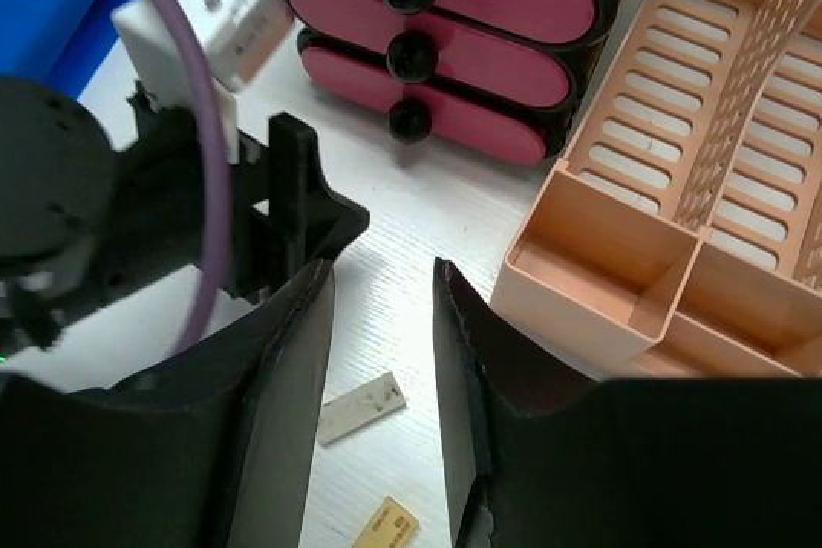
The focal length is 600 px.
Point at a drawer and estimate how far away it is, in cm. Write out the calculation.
Position in the image: (473, 57)
Opposite edges: (413, 82), (436, 13)
Apparent size = √((436 - 413)² + (82 - 13)²) = 73 px
Actual size ≈ 4.0 cm
Distance = focal length × actual size / apparent size = 600 × 4.0 / 73 = 32.9 cm
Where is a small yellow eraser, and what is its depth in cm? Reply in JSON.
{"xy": [392, 527], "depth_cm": 32.0}
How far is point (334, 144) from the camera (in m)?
0.432
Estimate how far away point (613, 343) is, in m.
0.311
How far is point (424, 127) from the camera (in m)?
0.392
